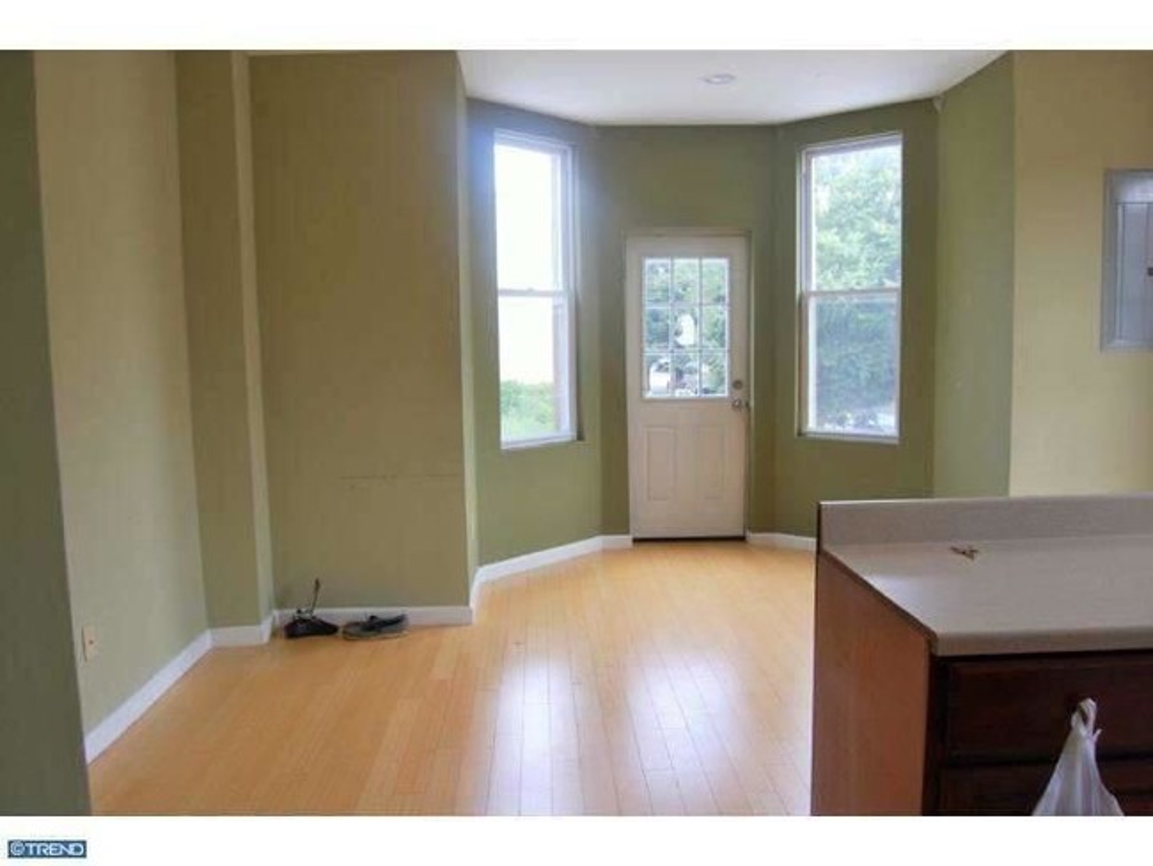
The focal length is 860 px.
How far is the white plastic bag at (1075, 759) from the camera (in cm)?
126.0
